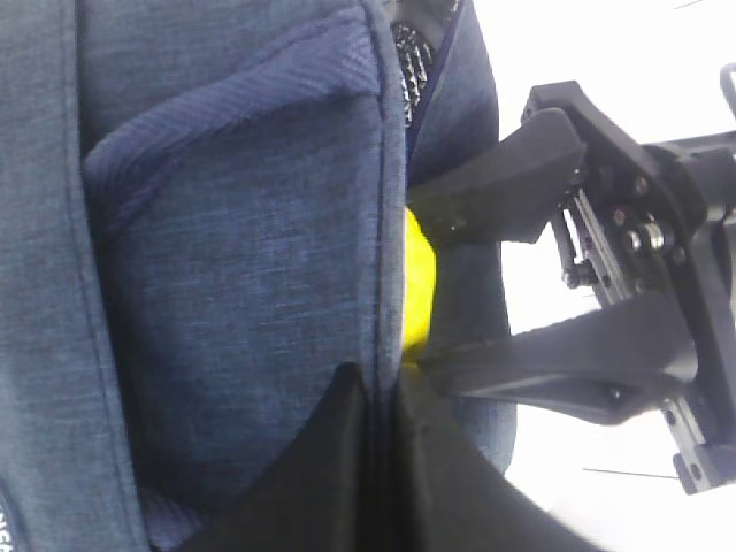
Q: Say which is more distant from the camera: the spot at (368, 334) or the spot at (288, 504).
A: the spot at (368, 334)
Q: Say which is more distant from the camera: the spot at (427, 437) or the spot at (584, 25).
A: the spot at (584, 25)
Q: Say which is more distant from the camera: the spot at (643, 89) or the spot at (243, 508).
A: the spot at (643, 89)
Q: Estimate depth: the spot at (673, 64).
A: 89 centimeters
Q: In three-dimensional space, how far apart are the spot at (368, 334) and the spot at (427, 437)?
A: 3 centimeters
Q: If I drew a straight line from the spot at (288, 504) to the spot at (643, 89), how long would it be?
A: 104 centimeters
